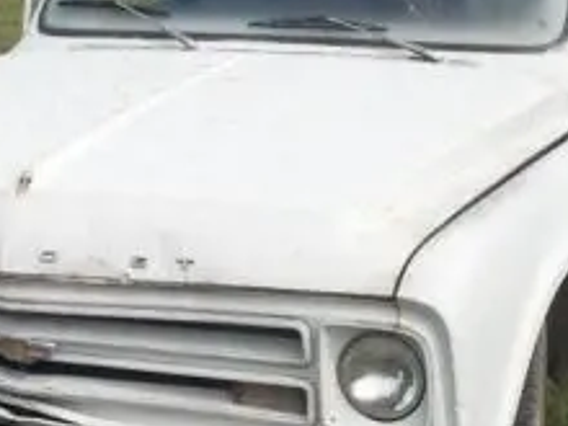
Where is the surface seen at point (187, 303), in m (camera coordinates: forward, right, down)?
(3.29, -0.18, 0.17)

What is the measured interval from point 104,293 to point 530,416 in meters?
0.92

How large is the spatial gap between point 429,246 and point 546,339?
0.68 metres

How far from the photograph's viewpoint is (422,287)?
315cm

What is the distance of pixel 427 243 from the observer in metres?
3.28

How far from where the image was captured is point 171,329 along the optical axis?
335cm

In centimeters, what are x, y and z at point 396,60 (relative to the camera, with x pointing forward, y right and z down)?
(437, 28, -38)

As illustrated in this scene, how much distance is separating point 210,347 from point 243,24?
59.4 inches

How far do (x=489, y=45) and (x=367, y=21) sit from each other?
325 millimetres

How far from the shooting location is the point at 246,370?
3294 mm

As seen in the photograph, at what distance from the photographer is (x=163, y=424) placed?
339 cm

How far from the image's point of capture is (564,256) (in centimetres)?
368

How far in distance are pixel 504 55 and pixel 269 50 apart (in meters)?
0.60

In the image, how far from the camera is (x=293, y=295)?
322 centimetres

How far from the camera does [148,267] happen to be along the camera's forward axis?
332 centimetres

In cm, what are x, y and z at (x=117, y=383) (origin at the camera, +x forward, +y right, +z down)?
(342, -32, 33)

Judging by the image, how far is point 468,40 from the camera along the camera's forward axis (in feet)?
14.6
